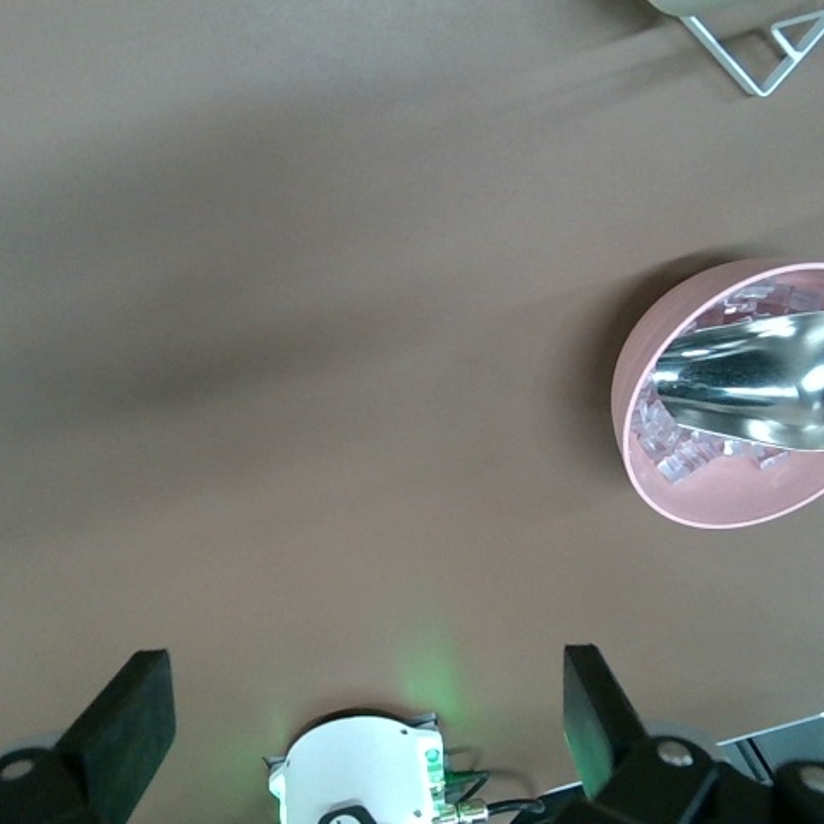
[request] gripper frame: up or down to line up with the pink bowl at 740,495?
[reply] Down.
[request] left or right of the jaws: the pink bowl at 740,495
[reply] Right.
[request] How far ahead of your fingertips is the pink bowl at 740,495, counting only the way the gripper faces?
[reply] 13.1 inches.
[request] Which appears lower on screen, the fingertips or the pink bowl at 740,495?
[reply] The fingertips.
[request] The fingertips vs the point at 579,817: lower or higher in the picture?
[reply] Higher.
